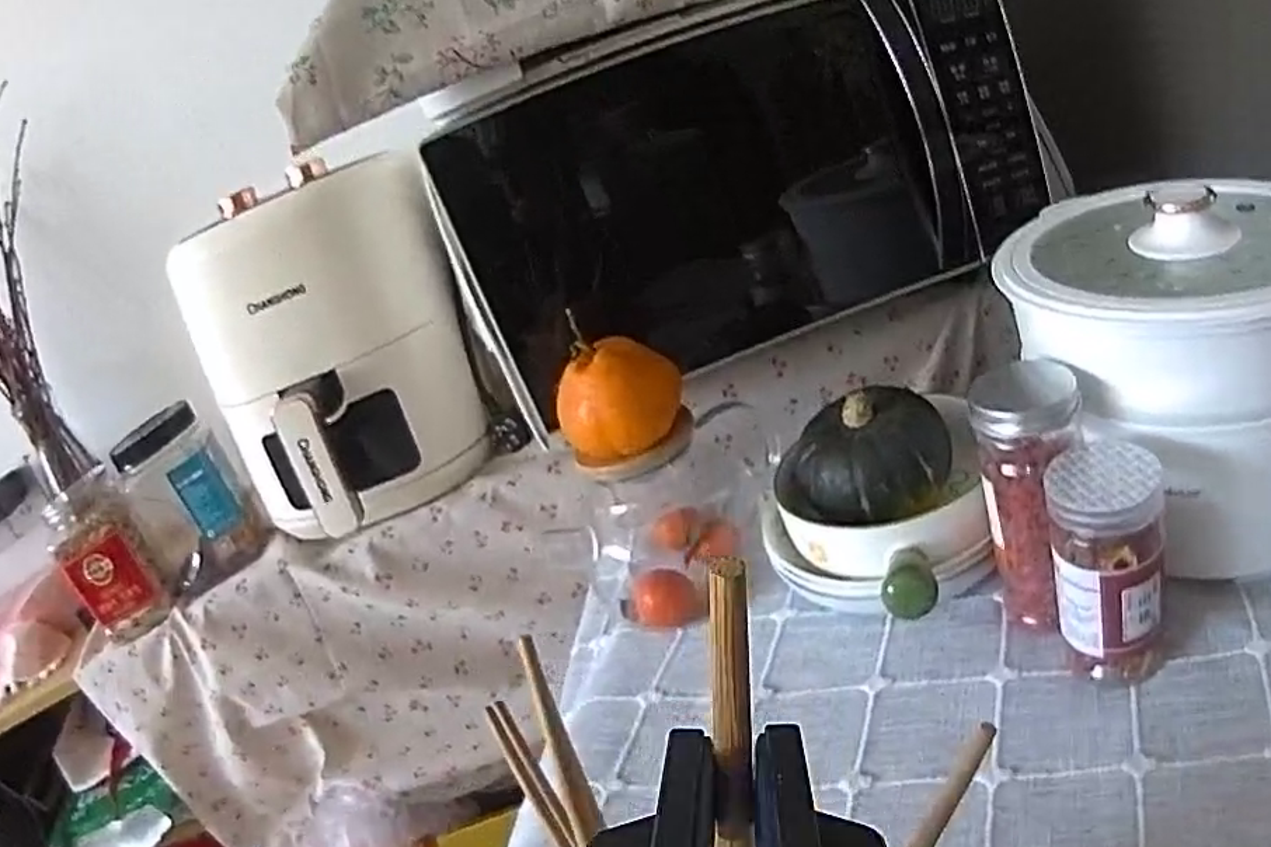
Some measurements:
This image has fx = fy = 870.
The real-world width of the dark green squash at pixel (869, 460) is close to 0.103 m.
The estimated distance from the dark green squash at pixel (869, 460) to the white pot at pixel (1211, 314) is 0.222 m.
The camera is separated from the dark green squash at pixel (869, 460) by 0.510 m.
